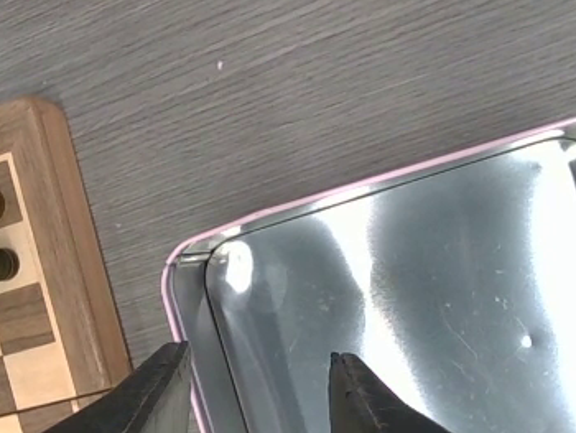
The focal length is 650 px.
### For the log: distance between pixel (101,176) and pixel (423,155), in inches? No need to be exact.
6

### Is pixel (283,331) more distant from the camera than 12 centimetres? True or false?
true

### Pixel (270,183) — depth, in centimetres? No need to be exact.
30

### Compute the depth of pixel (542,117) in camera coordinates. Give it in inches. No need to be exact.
11

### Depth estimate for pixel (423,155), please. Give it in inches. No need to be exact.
11

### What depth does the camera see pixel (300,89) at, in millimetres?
302

